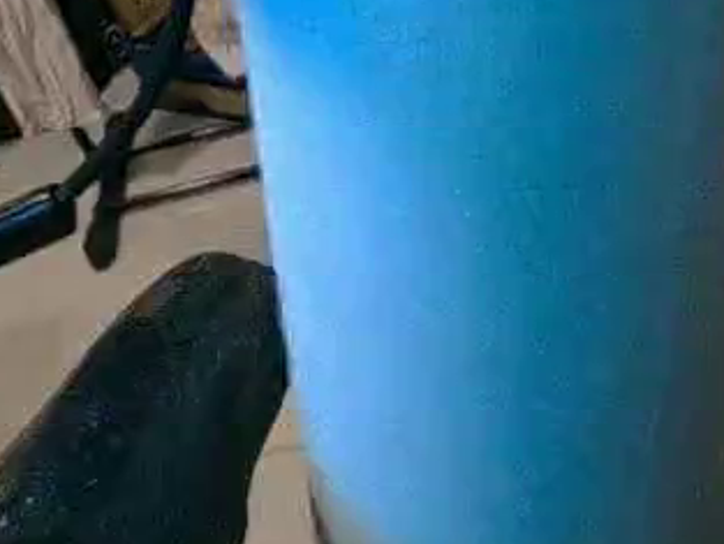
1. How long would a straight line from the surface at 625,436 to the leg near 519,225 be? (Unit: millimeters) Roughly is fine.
approximately 20 mm
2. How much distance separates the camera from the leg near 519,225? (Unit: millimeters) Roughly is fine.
approximately 55 mm
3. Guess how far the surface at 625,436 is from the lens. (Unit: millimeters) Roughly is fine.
approximately 65 mm
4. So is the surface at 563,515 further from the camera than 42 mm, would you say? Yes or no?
yes
